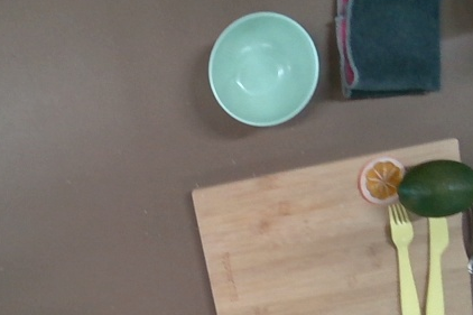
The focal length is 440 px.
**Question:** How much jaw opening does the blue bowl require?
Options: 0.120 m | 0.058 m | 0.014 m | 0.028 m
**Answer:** 0.120 m

